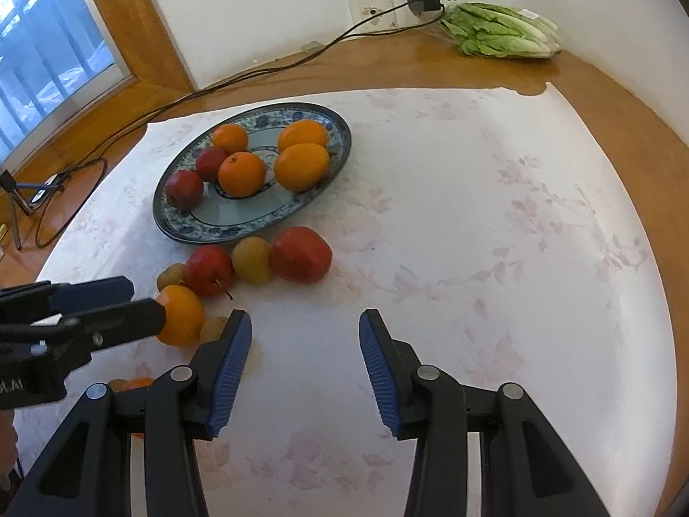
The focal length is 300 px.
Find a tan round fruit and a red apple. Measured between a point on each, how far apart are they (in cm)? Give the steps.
Tan round fruit: at (251, 253), depth ≈ 16.6 cm
Red apple: at (208, 277), depth ≈ 16.4 cm
Difference in the image plane ≈ 2.9 cm
Depth difference = 16.6 − 16.4 = 0.2 cm
Distance = √(difference in the image plane² + depth difference²) = √(2.9² + 0.2²) = 2.9 cm
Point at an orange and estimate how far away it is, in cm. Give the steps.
Location: (240, 172)
Edges: (241, 152), (241, 197)
Size in the image = 197 − 152 = 45 px
Real size ≈ 3.4 cm
Depth = focal length × real size ÷ size in the image = 300 × 3.4 ÷ 45 = 22.7 cm
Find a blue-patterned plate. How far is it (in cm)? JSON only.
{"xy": [222, 218], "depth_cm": 21.8}
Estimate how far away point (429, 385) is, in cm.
7.0
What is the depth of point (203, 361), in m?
0.084
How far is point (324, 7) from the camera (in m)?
0.428
